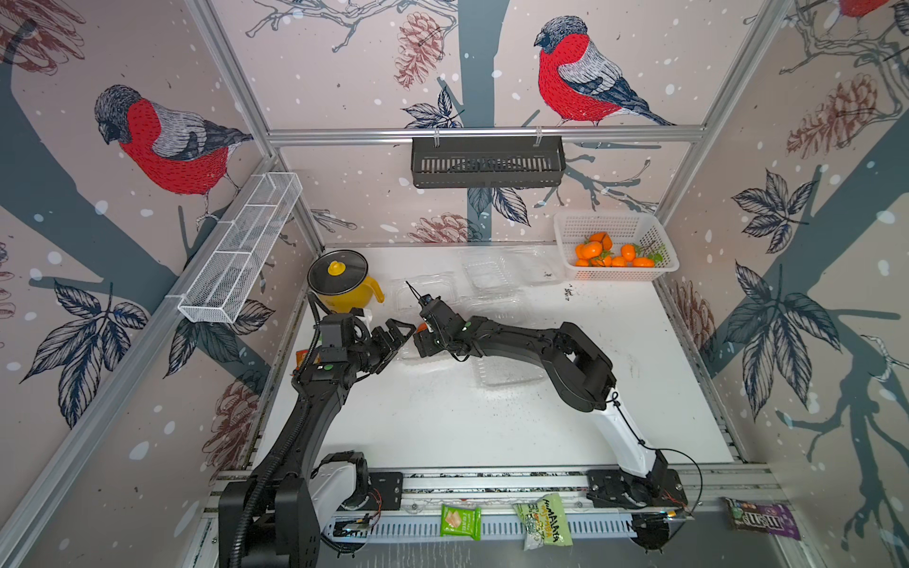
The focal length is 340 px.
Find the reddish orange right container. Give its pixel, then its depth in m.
(604, 238), 1.143 m
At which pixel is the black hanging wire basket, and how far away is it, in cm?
(530, 161), 95.6 cm
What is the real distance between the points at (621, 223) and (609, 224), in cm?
4.1
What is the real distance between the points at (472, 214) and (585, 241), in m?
0.40
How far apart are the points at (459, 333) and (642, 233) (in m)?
0.83
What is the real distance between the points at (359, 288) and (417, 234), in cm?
35.2
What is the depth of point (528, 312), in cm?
103.0
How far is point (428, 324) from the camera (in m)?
0.78
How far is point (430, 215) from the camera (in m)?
1.20
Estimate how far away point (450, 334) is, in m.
0.76
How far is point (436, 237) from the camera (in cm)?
126.4
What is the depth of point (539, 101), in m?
0.91
